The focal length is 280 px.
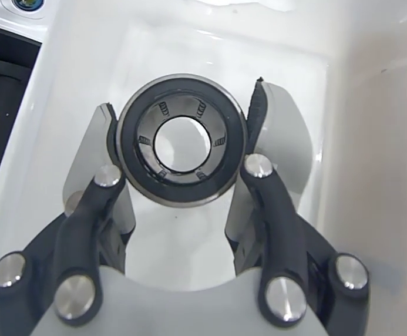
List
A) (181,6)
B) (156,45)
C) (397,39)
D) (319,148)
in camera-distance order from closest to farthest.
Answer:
(397,39) → (181,6) → (156,45) → (319,148)

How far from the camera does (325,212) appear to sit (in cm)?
21.7

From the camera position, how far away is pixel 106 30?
0.186 metres

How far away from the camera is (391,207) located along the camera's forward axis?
15.9cm

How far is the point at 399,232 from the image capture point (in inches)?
6.03

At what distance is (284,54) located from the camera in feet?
0.705

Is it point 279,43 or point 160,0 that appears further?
point 279,43

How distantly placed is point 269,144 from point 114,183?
5.4cm

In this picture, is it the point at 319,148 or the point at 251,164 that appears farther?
the point at 319,148

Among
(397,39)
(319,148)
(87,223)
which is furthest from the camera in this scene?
(319,148)

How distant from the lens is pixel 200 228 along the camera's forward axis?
0.698 ft

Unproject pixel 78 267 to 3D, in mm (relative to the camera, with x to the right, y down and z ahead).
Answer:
(-29, 22, 68)

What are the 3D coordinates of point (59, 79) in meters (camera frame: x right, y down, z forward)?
(-0.068, -0.040, 0.123)

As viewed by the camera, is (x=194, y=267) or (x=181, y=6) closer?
(x=181, y=6)

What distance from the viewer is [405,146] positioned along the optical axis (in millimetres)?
152

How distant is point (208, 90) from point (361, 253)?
0.140 m

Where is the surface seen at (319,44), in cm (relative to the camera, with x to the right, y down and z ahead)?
(9.0, -9.4, 20.4)

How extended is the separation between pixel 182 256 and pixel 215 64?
0.463 ft

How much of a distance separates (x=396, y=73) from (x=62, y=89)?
19.0cm

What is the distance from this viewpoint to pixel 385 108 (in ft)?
0.549

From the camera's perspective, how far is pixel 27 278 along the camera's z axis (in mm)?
72

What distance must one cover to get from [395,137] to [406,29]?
64mm

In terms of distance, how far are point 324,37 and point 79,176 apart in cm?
19.3
